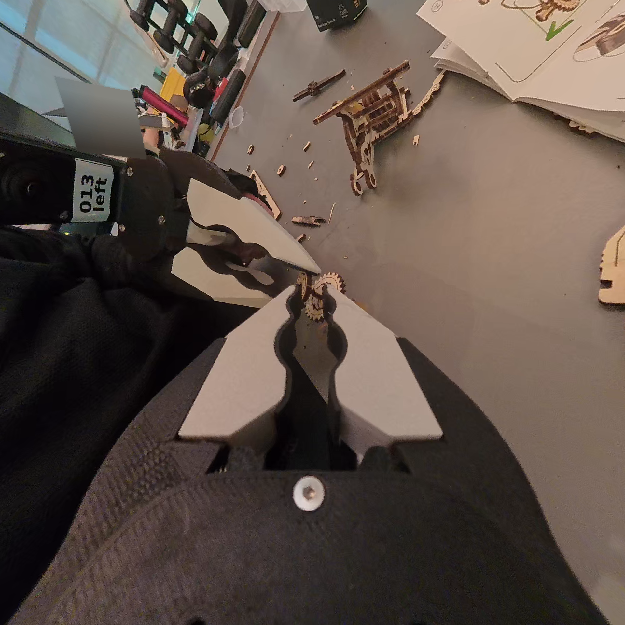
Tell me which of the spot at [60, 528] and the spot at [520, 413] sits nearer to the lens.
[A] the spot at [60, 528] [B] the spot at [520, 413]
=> B
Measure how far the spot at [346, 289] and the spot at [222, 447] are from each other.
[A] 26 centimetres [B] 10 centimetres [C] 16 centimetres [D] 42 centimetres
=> C
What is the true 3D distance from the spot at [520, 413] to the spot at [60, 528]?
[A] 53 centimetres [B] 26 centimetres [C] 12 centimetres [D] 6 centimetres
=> B
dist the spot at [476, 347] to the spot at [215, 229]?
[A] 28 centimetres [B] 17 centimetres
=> B
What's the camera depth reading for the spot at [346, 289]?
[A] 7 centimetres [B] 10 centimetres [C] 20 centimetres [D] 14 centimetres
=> C
